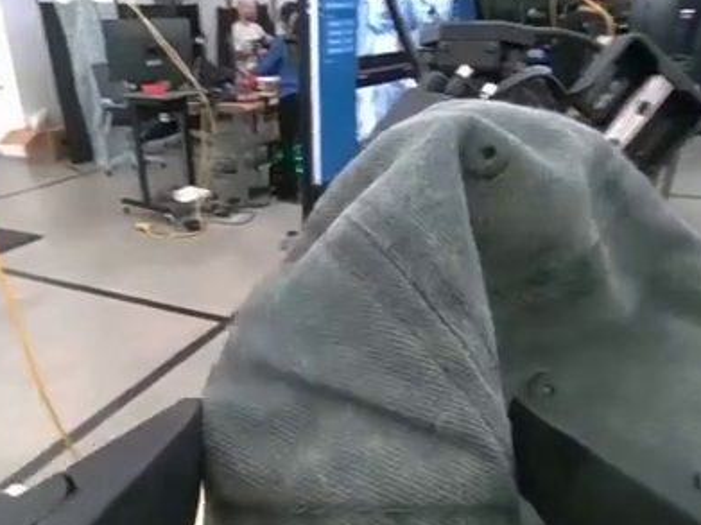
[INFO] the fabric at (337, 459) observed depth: 3.7 in
